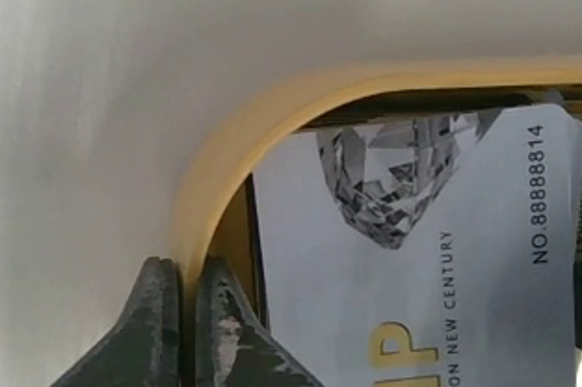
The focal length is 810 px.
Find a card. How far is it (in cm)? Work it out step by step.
Location: (417, 211)
Endpoints: (266, 296), (571, 265)
Span in pixels = sqrt((571 - 266)**2 + (296 - 265)**2) = 307 px
Actual span ~ 5.4 cm
Depth = focal length * actual span / span in pixels = 810 * 5.4 / 307 = 14.2 cm
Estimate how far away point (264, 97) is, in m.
0.160
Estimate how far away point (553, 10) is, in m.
0.184
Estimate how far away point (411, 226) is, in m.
0.137
